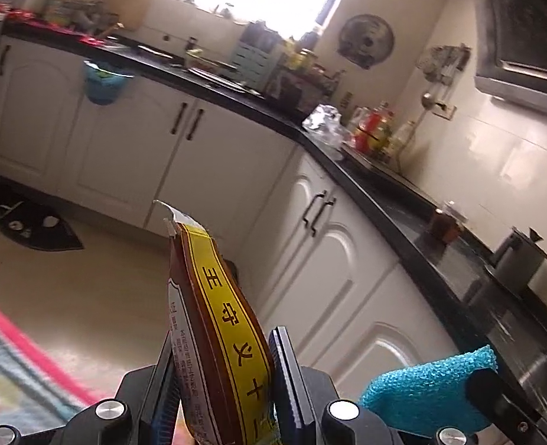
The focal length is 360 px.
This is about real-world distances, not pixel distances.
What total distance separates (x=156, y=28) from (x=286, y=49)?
0.652 m

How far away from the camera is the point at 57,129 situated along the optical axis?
1.183 metres

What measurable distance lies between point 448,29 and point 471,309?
1.796 m

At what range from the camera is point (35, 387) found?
23.5 cm

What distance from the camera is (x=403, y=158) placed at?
5.315 feet

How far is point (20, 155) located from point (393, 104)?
1859 mm

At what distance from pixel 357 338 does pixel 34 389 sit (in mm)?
570

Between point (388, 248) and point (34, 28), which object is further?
point (34, 28)

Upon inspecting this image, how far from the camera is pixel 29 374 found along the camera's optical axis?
0.242 meters

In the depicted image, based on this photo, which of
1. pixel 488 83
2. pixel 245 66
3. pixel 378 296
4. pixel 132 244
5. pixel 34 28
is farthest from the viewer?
pixel 245 66

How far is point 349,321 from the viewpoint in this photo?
2.338 ft

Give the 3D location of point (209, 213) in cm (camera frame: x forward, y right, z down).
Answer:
(145.5, -25.5, -3.8)

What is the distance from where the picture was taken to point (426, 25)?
1.735m

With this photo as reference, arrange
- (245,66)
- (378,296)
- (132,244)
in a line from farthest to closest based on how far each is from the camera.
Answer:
(245,66)
(132,244)
(378,296)

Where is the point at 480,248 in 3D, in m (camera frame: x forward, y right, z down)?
(1.072, 0.695, 0.068)

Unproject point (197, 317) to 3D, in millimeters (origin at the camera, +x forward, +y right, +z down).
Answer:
(90, -19, 24)

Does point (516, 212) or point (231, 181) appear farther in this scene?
point (231, 181)

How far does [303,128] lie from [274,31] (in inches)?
25.05

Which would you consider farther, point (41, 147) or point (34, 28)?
point (41, 147)

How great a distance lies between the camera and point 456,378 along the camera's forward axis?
6.00 inches

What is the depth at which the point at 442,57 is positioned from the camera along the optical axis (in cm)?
159.8

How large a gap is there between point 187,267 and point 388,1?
210.6 cm

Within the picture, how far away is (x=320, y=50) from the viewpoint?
1.744 metres
